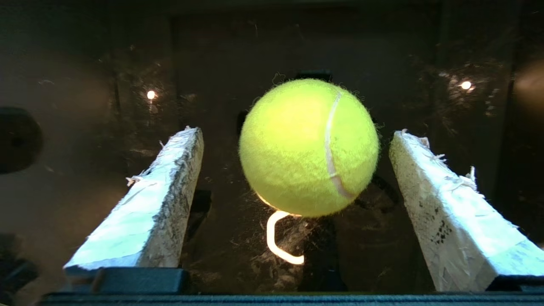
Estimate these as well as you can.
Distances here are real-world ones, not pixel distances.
how far is it pixel (24, 211) to pixel (93, 181)
roughly 59 mm
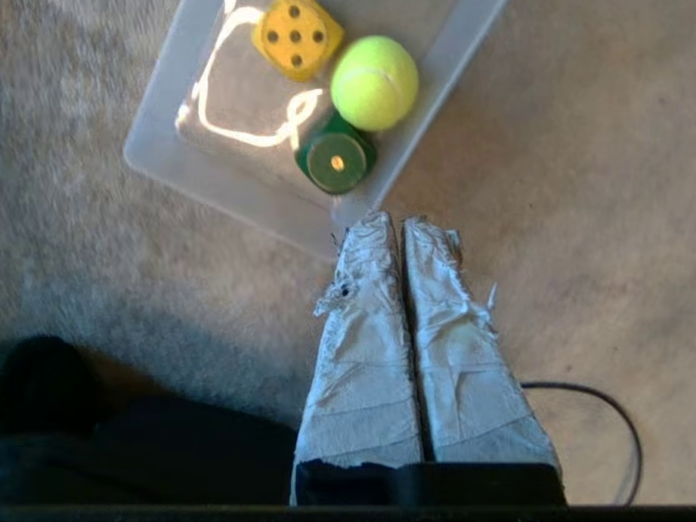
how far is it the yellow die seen at (298, 33) to pixel (7, 139)
roughly 268 mm
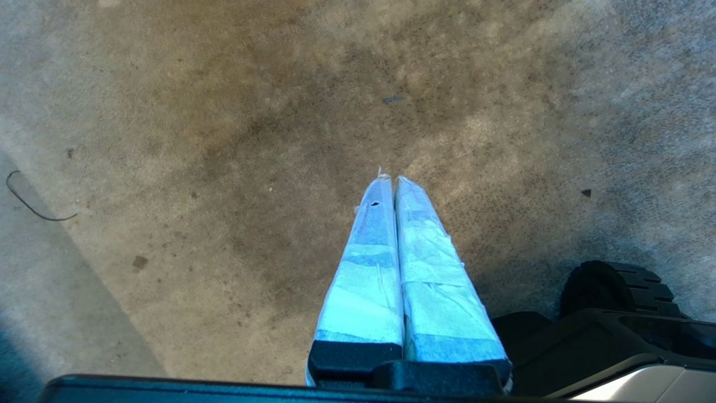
how far is it the base wheel seen at (615, 286) to pixel (274, 259)
roughly 440 mm
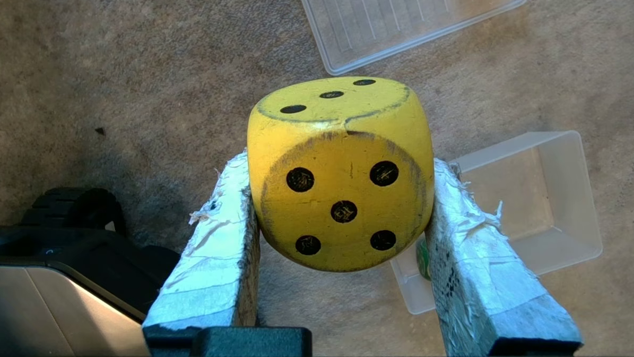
how far is it pixel (342, 348) to pixel (40, 324)
roughly 433 mm
